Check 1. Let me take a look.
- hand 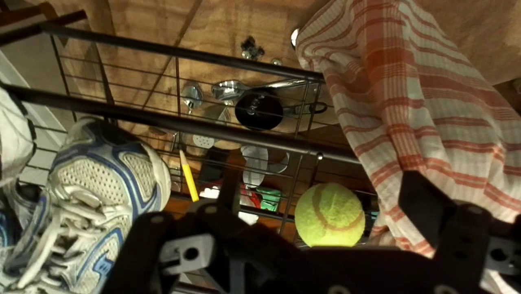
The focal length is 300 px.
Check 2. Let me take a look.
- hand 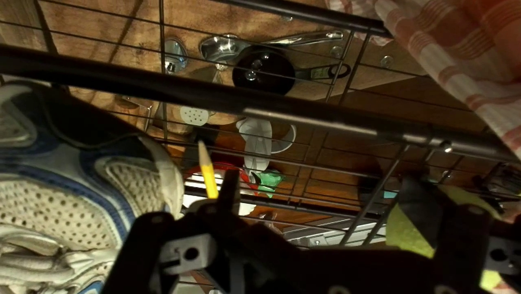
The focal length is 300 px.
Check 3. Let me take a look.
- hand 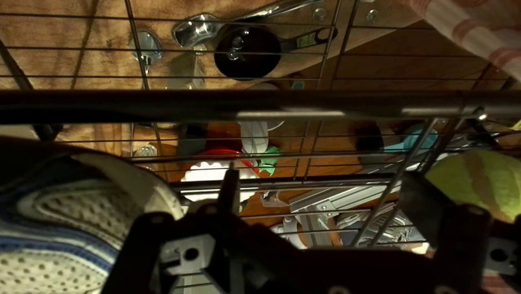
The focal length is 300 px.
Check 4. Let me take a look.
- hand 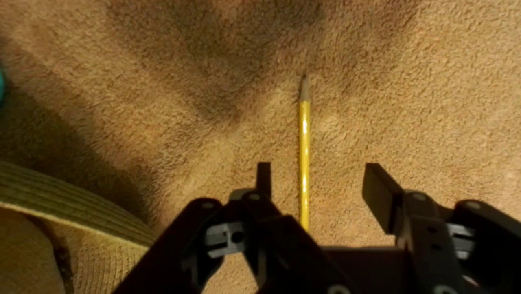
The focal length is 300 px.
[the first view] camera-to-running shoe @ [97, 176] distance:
9.9 inches
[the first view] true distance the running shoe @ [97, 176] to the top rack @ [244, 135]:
5.1 inches
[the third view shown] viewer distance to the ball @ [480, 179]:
6.0 inches
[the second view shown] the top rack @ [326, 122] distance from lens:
6.1 inches
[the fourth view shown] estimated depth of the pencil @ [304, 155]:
8.6 inches
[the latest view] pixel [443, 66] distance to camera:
8.7 inches
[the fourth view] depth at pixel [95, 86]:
6.7 inches
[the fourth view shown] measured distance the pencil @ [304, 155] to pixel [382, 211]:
3.2 inches
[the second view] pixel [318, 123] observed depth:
6.2 inches
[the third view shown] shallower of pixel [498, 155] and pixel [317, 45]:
pixel [498, 155]
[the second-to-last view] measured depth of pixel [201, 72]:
17.6 inches
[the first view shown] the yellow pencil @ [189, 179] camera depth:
12.3 inches
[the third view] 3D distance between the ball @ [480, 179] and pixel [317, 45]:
12.4 inches
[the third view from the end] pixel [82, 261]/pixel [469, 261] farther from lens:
pixel [82, 261]
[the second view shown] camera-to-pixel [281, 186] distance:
25.4 inches
